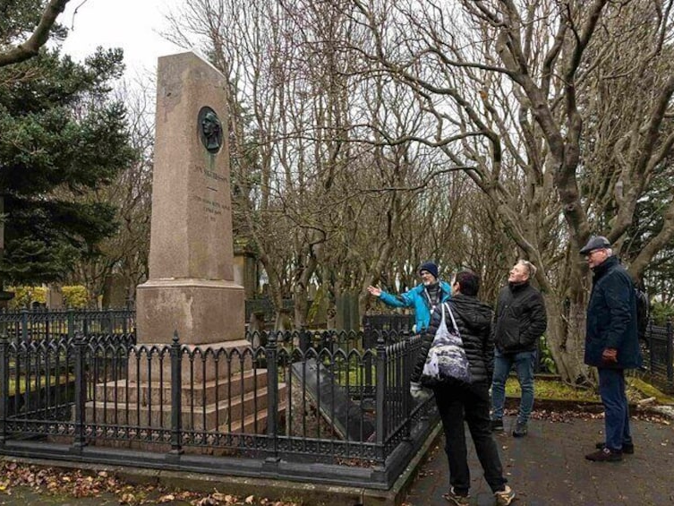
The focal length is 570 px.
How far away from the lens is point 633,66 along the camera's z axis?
33.1 ft

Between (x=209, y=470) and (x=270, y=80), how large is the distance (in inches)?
447

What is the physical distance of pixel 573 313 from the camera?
9689 millimetres

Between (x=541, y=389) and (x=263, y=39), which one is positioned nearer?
(x=541, y=389)

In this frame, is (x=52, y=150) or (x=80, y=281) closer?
(x=52, y=150)

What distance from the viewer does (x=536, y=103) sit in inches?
319

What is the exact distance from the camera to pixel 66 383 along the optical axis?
22.2 ft

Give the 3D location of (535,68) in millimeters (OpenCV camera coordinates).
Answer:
(4305, -3997, 12420)

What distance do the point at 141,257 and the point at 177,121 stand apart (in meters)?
26.3

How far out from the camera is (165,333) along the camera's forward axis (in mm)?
6637

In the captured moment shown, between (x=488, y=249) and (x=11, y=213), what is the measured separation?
55.2 feet

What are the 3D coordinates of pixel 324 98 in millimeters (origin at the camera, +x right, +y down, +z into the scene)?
(-332, -4063, 14966)

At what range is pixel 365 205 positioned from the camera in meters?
19.3

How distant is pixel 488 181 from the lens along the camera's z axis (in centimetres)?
1056

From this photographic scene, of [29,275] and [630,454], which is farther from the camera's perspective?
[29,275]

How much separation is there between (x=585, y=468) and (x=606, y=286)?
6.27 ft

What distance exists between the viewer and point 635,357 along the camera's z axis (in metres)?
5.88

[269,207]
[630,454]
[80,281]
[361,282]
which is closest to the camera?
[630,454]

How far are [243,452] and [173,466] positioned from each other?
2.23 feet

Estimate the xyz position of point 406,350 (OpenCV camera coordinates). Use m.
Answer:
(0.75, 1.05, 6.16)

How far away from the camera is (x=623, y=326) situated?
5.84m

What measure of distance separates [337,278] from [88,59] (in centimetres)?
1260

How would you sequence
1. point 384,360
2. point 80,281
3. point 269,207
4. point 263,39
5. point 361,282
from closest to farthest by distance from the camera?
point 384,360 < point 263,39 < point 269,207 < point 361,282 < point 80,281
